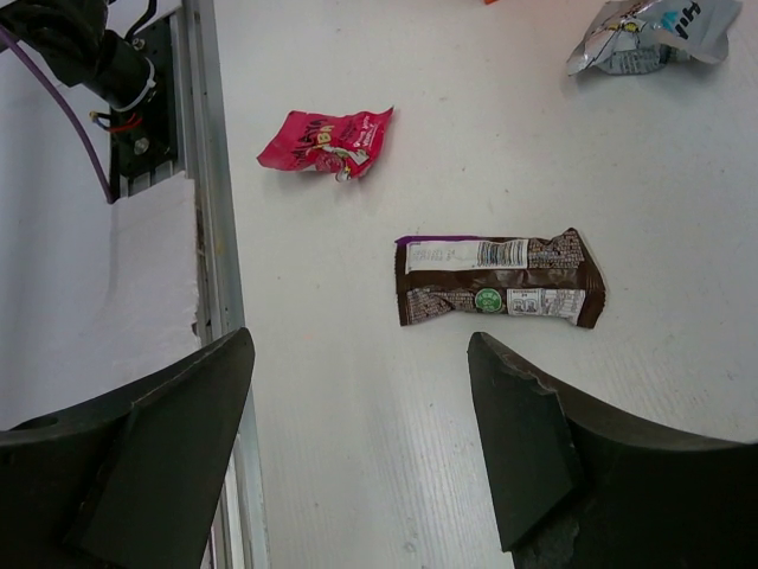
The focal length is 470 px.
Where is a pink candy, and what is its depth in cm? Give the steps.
Position in the image: (326, 140)
Opposite edges: (265, 147), (382, 143)
Apparent size = √((382 - 265)² + (147 - 143)²) = 117 px
Physical size ≈ 9.7 cm
Depth = focal length · physical size / apparent size = 470 · 9.7 / 117 = 39.0 cm
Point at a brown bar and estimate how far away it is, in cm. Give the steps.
Position in the image: (498, 279)
Opposite edges: (396, 278), (601, 278)
Apparent size = 601 - 396 = 205 px
Physical size ≈ 13.0 cm
Depth = focal length · physical size / apparent size = 470 · 13.0 / 205 = 29.8 cm
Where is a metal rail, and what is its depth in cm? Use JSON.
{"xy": [207, 178], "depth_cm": 44.7}
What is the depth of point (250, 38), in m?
0.477
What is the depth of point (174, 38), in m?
0.522
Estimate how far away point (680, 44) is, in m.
0.268
